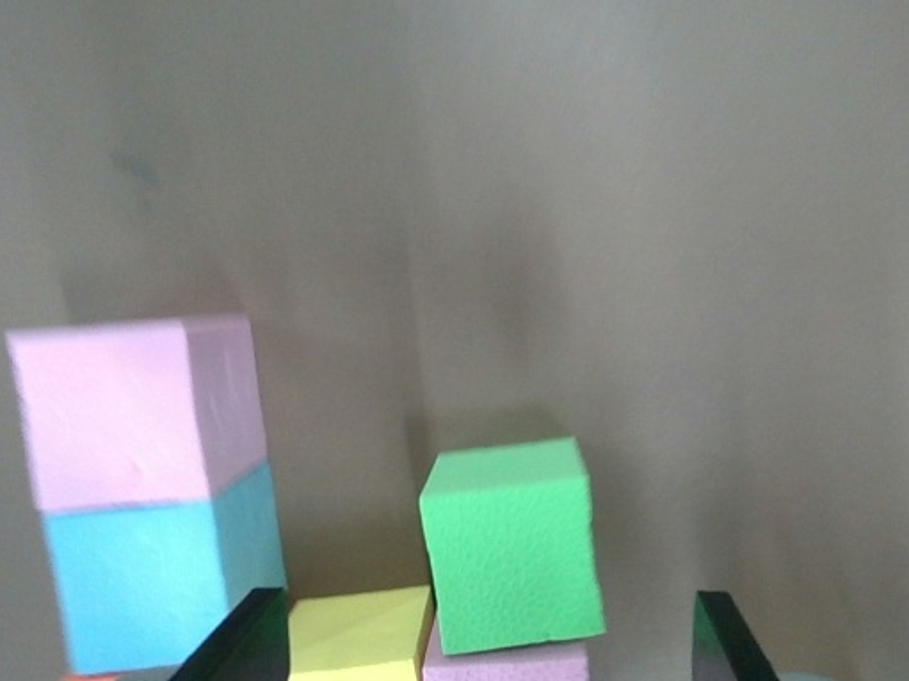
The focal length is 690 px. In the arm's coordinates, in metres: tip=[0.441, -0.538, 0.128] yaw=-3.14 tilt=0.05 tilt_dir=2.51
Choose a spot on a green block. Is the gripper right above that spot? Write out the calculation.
Green block: at (506, 509)
Going straight down, the gripper lands at: (495, 523)
Error right in the picture ≈ 0.003 m
Error up in the picture ≈ 0.005 m
Picture right, in the arm's axes = (cos(yaw), sin(yaw)) = (cos(-3.14), sin(-3.14)) = (-1.000, -0.002)
Picture up, in the arm's axes = (-sin(yaw), cos(yaw)) = (0.002, -1.000)
Move = error right × picture right + error up × picture up = 0.003 × (-1.000, -0.002) + 0.005 × (0.002, -1.000) = (-0.003, -0.005) m
New position = tip + move = (0.441, -0.538) + (-0.003, -0.005) = (0.438, -0.543) m
Length of the move = √((-0.003)² + (-0.005)²) = 0.006 m
Lined up (within 0.02 m)? 0.006 < 0.02, so yes
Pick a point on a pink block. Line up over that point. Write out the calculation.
Pink block: at (143, 411)
Going straight down, the gripper lands at: (495, 523)
Error right in the picture ≈ -0.117 m
Error up in the picture ≈ 0.043 m
Picture right, in the arm's axes = (cos(yaw), sin(yaw)) = (cos(-3.14), sin(-3.14)) = (-1.000, -0.002)
Picture up, in the arm's axes = (-sin(yaw), cos(yaw)) = (0.002, -1.000)
Move = error right × picture right + error up × picture up = -0.117 × (-1.000, -0.002) + 0.043 × (0.002, -1.000) = (0.117, -0.043) m
New position = tip + move = (0.441, -0.538) + (0.117, -0.043) = (0.558, -0.581) m
Length of the move = √(0.117² + (-0.043)²) = 0.125 m
Lined up already (within 0.02 m)? 0.125 ≥ 0.02, so no
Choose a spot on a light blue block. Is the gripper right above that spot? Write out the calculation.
Light blue block: at (146, 575)
Going straight down, the gripper lands at: (495, 523)
Error right in the picture ≈ -0.121 m
Error up in the picture ≈ -0.014 m
Picture right, in the arm's axes = (cos(yaw), sin(yaw)) = (cos(-3.14), sin(-3.14)) = (-1.000, -0.002)
Picture up, in the arm's axes = (-sin(yaw), cos(yaw)) = (0.002, -1.000)
Move = error right × picture right + error up × picture up = -0.121 × (-1.000, -0.002) + (-0.014) × (0.002, -1.000) = (0.121, 0.014) m
New position = tip + move = (0.441, -0.538) + (0.121, 0.014) = (0.562, -0.524) m
Length of the move = √(0.121² + 0.014²) = 0.122 m
Lined up (within 0.02 m)? 0.122 ≥ 0.02, so no
